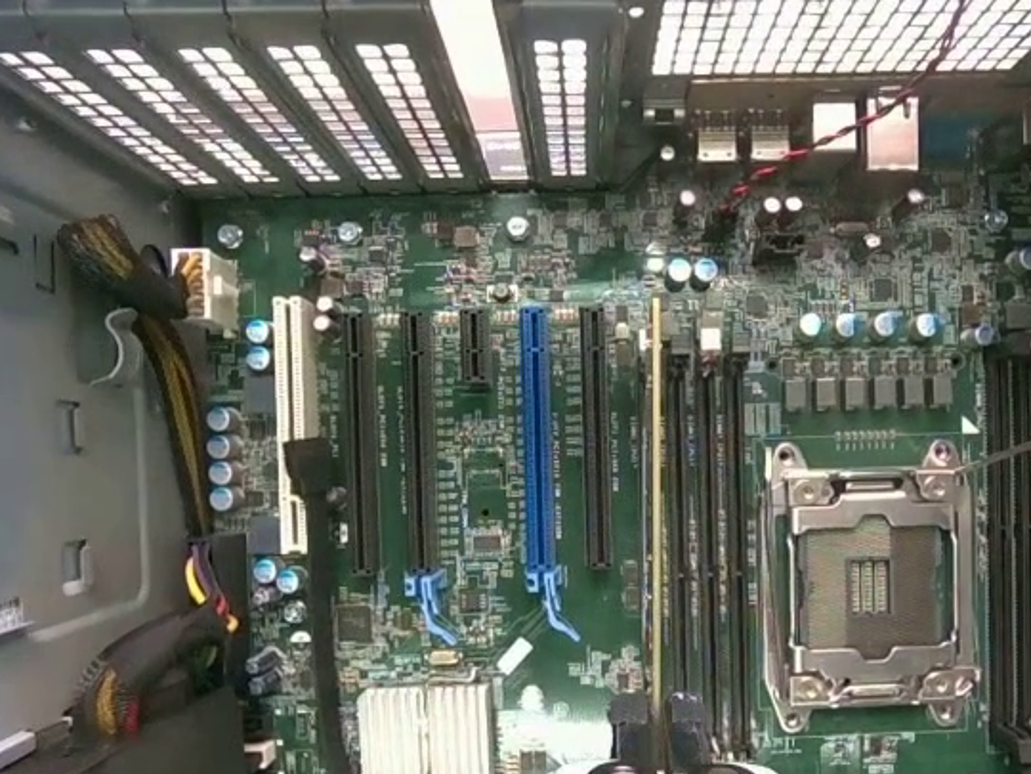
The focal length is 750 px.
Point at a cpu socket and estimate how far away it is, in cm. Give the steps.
Pixel: (869, 572)
Endpoints: (863, 470), (870, 705)
Size in pixels = sqrt((870 - 863)^2 + (705 - 470)^2) = 235 px
Real size ≈ 8.4 cm
Distance from the camera = focal length * real size / size in pixels = 750 * 8.4 / 235 = 26.8 cm
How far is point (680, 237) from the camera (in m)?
0.27
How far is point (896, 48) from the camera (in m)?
0.22
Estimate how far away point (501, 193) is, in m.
0.27
